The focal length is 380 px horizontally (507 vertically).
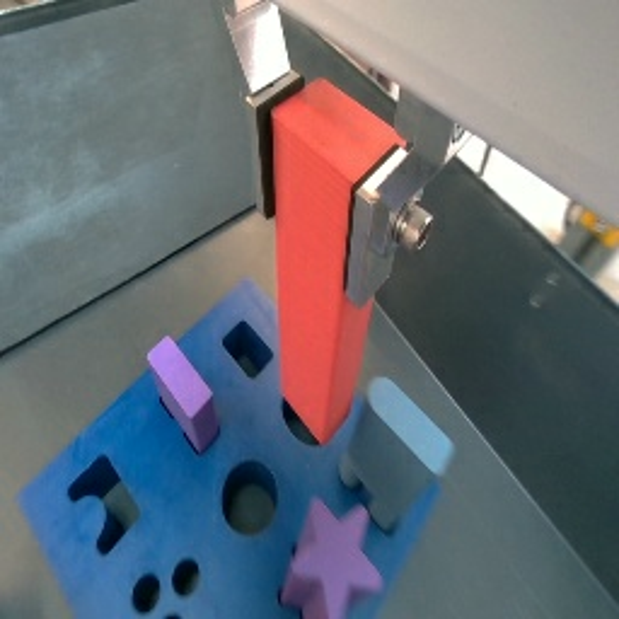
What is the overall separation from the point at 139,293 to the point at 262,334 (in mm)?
162

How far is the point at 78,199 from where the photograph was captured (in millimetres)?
393

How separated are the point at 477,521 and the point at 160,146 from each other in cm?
44.2

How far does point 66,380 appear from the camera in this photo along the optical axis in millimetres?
367

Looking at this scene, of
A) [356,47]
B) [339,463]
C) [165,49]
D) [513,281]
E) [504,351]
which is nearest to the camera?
[356,47]

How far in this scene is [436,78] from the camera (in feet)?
0.24

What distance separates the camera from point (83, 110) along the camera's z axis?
15.44 inches

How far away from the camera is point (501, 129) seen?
6.8cm

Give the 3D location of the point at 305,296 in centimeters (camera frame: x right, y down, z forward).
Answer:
(0.1, -0.4, 16.8)

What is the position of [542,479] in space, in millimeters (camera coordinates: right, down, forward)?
(224, 119, 348)

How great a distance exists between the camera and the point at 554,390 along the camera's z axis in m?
0.32

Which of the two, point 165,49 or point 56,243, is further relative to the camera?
point 165,49

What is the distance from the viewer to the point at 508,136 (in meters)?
0.07

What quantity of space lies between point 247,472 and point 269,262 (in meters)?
0.20

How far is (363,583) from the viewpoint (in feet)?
0.59

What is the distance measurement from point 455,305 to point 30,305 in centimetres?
42.7

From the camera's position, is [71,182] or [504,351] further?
[71,182]

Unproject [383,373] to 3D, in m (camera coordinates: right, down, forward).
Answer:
(0.086, 0.052, 0.405)

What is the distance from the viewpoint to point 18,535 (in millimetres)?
305

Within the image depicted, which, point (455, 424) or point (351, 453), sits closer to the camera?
point (351, 453)

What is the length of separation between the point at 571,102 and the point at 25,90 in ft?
1.52

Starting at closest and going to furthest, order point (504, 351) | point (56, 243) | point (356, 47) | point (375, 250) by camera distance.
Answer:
1. point (356, 47)
2. point (375, 250)
3. point (504, 351)
4. point (56, 243)

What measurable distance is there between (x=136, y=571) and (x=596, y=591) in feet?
1.25
